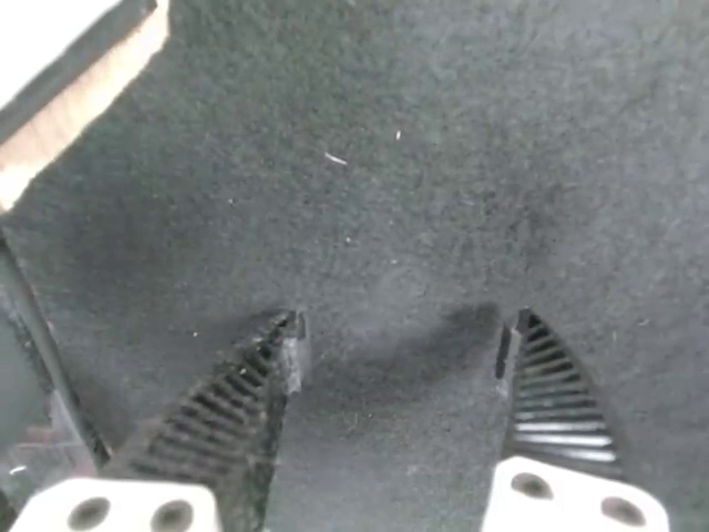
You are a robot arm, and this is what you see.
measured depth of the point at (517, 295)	127mm
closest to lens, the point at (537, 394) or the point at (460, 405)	the point at (537, 394)
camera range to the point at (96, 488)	76mm
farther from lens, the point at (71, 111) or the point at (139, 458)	the point at (71, 111)
